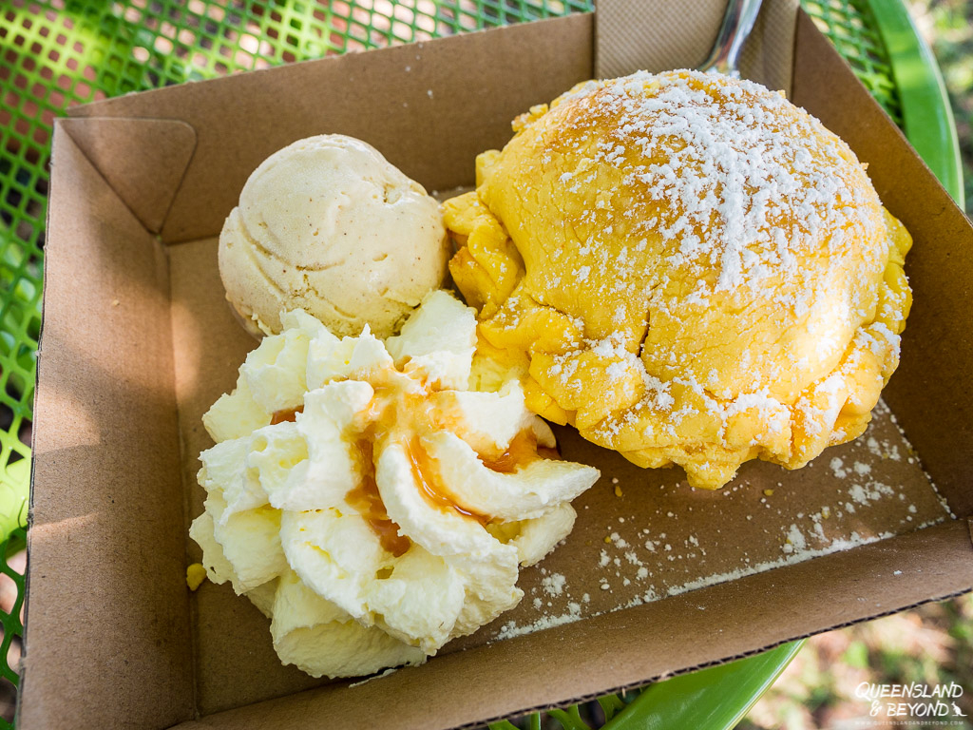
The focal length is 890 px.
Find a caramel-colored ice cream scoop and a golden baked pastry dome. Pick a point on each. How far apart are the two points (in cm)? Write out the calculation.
Caramel-colored ice cream scoop: pixel (332, 240), depth ≈ 22.3 cm
Golden baked pastry dome: pixel (685, 274), depth ≈ 19.8 cm
Difference across the image ≈ 8.4 cm
Depth difference = 22.3 - 19.8 = 2.5 cm
Total distance = sqrt(difference across the image^2 + depth difference^2) = sqrt(8.4^2 + 2.5^2) = 8.8 cm
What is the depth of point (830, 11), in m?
0.305
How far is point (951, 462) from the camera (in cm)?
23.4
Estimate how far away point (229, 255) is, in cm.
23.5
